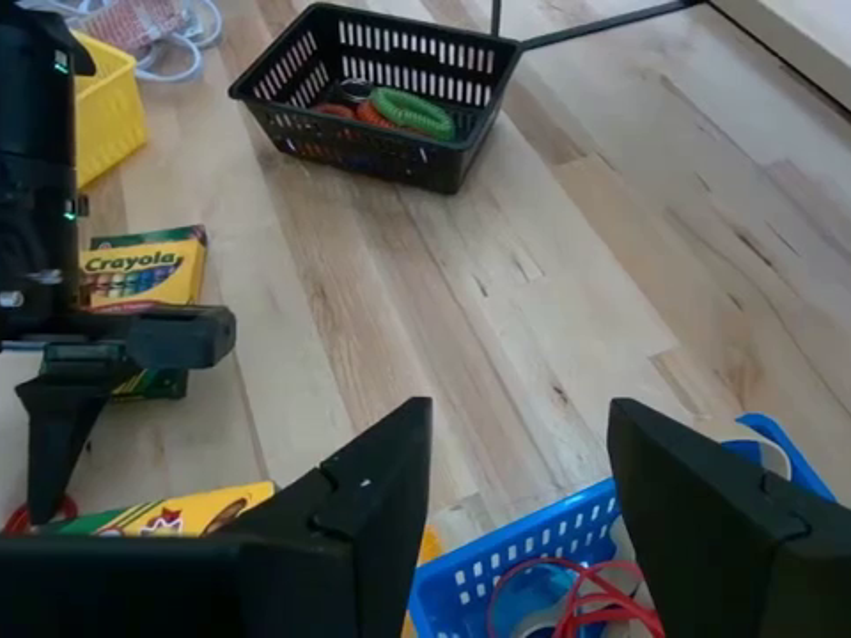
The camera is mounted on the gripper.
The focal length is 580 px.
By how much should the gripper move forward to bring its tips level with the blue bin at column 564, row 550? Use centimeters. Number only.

8.3

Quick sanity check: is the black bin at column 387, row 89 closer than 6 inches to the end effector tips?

No

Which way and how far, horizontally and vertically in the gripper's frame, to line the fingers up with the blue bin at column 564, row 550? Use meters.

right 0.028, down 0.107

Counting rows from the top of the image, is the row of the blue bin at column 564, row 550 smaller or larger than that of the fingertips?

Larger

